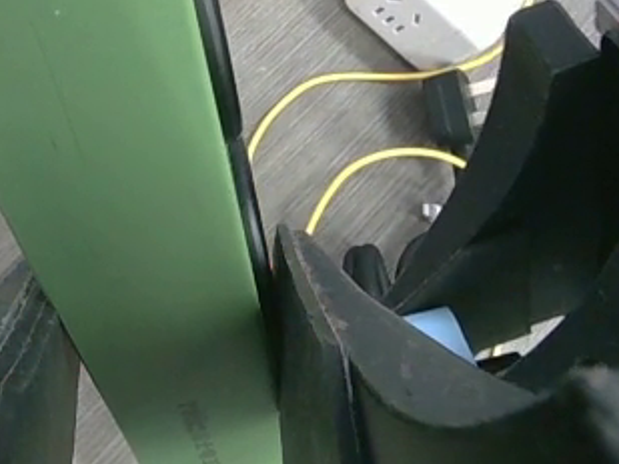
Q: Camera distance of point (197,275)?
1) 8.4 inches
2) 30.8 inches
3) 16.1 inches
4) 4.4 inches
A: 4
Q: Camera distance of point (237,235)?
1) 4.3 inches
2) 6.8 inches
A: 1
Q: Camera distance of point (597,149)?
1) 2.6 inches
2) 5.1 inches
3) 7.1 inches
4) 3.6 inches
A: 3
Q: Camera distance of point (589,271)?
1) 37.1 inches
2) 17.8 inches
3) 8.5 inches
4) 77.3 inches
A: 3
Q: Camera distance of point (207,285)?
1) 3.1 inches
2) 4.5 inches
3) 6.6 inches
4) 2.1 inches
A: 2
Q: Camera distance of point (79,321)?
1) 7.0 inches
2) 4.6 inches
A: 2
